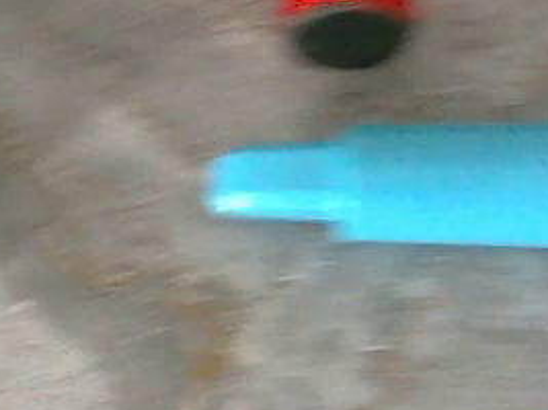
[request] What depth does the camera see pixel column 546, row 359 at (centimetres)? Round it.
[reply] In camera coordinates, pixel column 546, row 359 has a depth of 22 centimetres.
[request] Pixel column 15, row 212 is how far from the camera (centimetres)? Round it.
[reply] Measured from the camera, pixel column 15, row 212 is 25 centimetres away.
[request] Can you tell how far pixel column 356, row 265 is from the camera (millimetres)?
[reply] From where the picture was taken, pixel column 356, row 265 is about 231 millimetres away.
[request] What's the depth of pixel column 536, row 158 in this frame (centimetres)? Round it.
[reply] Pixel column 536, row 158 appears at a camera distance of 20 centimetres.
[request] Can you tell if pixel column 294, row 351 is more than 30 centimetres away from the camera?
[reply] No
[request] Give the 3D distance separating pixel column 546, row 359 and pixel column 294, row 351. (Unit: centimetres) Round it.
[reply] The straight-line distance between pixel column 546, row 359 and pixel column 294, row 351 is 7 centimetres.
